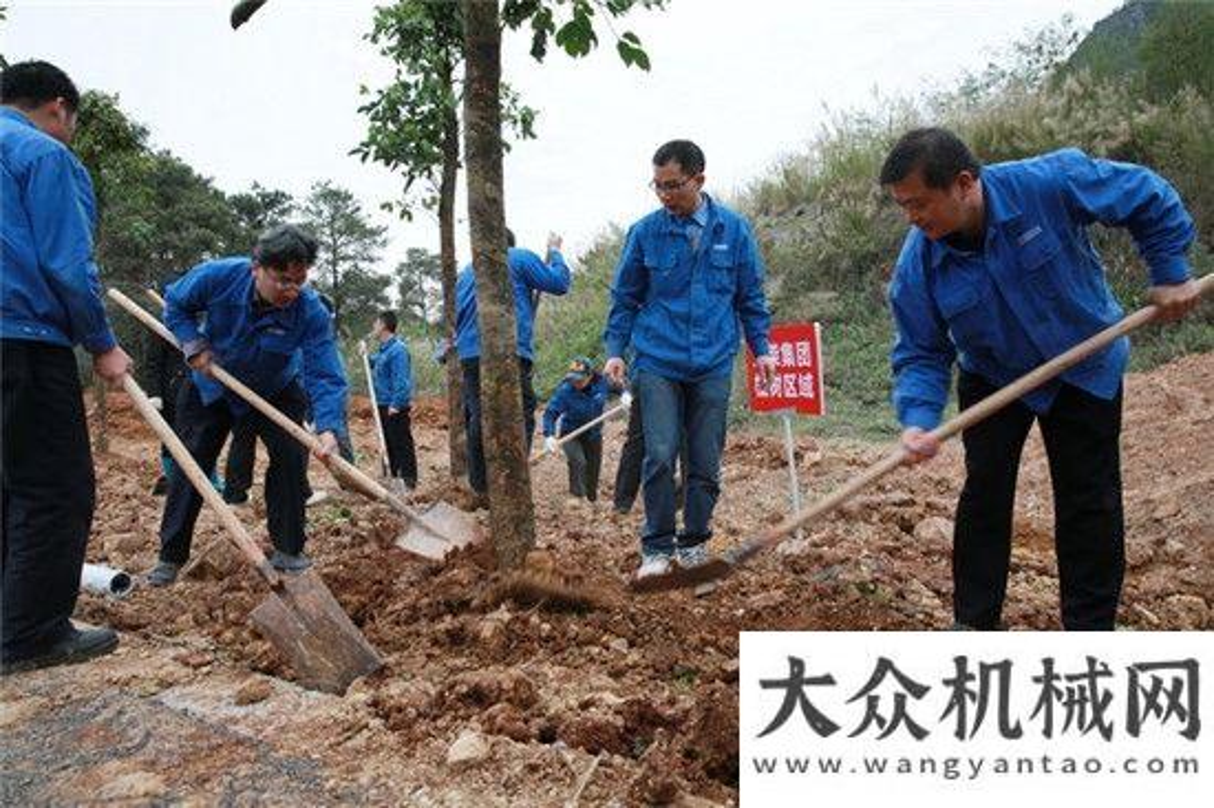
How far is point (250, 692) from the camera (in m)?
2.797
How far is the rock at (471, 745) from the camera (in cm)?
228.7
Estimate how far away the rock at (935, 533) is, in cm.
537.5
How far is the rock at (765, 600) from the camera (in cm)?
363.3
